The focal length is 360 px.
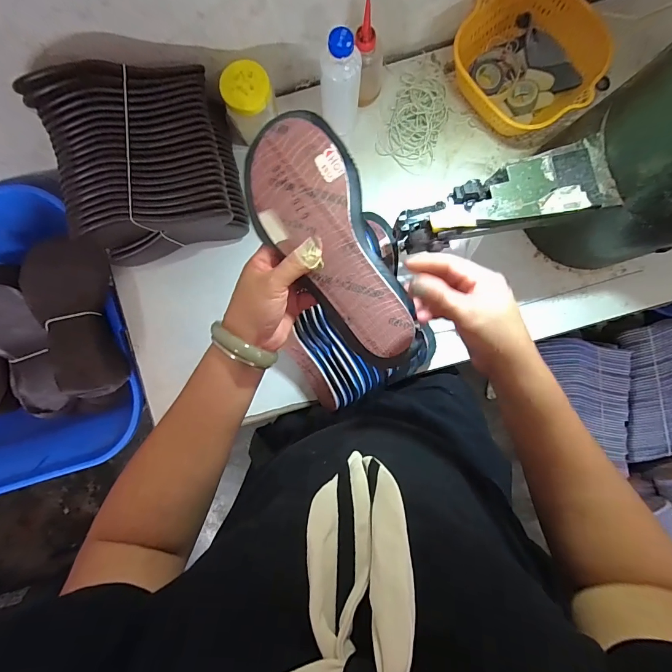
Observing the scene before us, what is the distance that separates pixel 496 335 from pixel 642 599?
21.8cm

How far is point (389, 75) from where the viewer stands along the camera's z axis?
2.039 ft

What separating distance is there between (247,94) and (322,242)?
1.094 feet

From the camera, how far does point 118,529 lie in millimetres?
312

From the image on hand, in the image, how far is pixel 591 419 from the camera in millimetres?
1053

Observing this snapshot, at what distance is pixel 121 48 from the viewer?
477 mm

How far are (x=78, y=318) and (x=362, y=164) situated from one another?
52.8cm

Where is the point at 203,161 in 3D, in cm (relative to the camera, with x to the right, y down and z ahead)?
(-18.5, -24.4, 50.5)

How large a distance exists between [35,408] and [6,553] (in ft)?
4.10

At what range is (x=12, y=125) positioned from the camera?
540mm

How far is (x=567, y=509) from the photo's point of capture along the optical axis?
0.31 m

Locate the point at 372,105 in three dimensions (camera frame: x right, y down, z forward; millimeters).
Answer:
(63, -398, 622)

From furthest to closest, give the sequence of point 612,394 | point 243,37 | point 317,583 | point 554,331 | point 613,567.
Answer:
point 612,394 > point 554,331 > point 243,37 > point 613,567 > point 317,583

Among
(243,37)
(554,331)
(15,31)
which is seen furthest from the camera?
(554,331)

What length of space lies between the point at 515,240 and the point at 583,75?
265mm

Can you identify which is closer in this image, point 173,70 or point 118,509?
point 118,509

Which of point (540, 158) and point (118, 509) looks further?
point (540, 158)

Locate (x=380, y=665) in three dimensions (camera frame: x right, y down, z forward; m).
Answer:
(0.018, 0.137, 0.150)

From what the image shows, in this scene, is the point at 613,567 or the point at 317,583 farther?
the point at 613,567

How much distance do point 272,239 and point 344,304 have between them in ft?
0.30

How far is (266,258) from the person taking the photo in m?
0.35

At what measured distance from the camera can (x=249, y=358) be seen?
0.35 metres

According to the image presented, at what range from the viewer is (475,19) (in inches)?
21.24
